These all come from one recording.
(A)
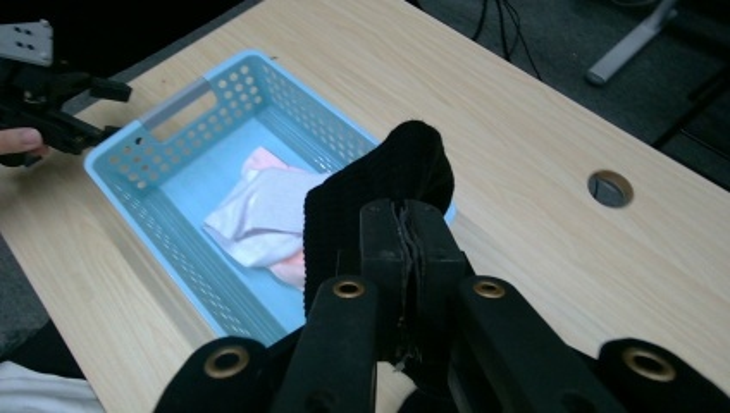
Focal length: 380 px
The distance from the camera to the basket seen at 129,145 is 0.371 meters.
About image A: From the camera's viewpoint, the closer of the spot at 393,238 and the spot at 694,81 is the spot at 393,238.
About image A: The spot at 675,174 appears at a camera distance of 0.424 meters.
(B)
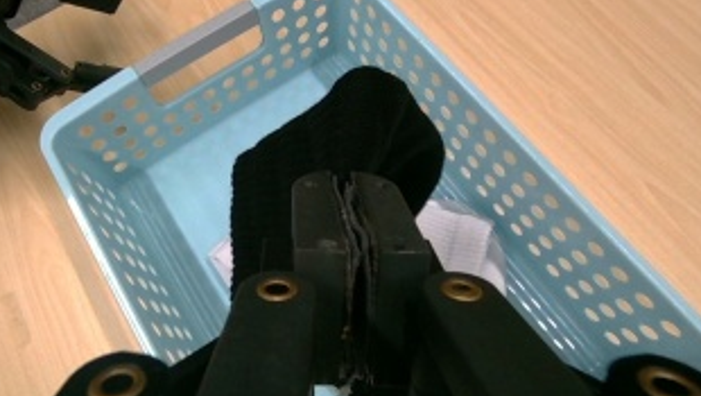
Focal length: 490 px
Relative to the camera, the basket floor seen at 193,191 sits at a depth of 0.328 meters.
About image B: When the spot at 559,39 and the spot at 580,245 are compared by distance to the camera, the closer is the spot at 580,245.
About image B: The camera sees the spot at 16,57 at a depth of 0.267 meters.
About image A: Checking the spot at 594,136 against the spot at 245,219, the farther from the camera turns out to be the spot at 594,136.
